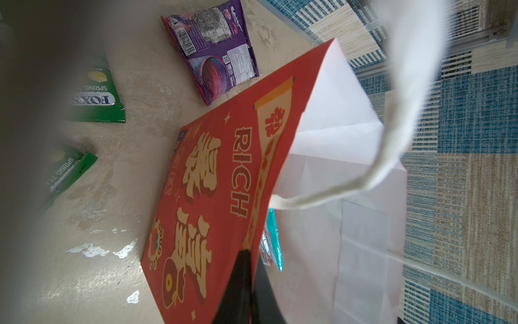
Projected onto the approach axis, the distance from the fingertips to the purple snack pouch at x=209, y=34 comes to 12 in.
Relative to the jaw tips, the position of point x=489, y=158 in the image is higher.
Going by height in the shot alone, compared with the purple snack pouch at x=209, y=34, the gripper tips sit lower.
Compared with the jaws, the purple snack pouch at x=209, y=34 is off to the left.
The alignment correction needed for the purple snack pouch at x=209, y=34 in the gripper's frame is 2 in left and 5 in up.
